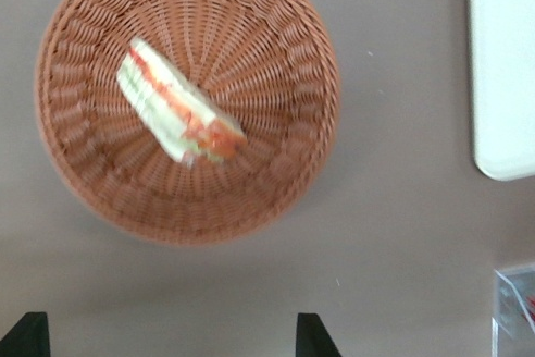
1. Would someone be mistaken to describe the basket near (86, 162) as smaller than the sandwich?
yes
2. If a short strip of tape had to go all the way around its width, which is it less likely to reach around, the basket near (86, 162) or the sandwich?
the basket
